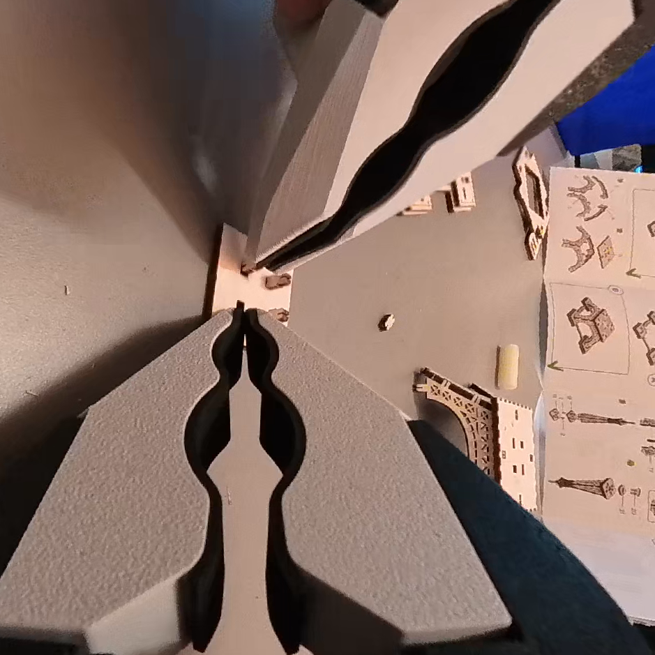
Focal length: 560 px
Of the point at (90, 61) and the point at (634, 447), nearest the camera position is the point at (90, 61).
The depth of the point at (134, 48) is 13.9 cm.
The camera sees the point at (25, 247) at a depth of 10.7 cm.
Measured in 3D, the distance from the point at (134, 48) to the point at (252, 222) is 5.1 cm.
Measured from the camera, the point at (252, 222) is 14.9 cm away.
